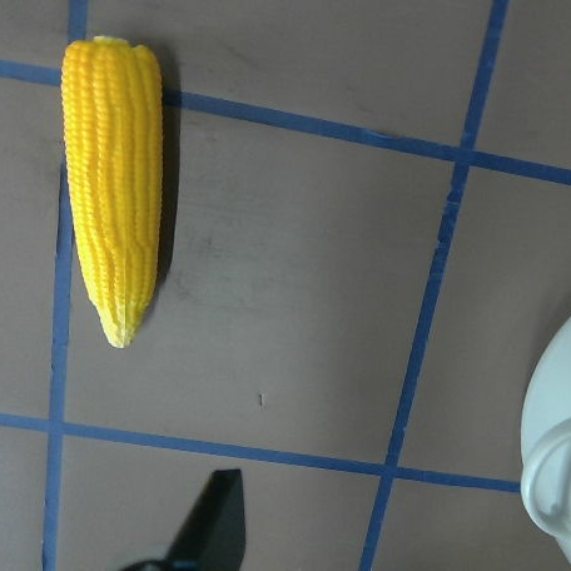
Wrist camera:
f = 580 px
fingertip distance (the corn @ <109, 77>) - 0.263 meters
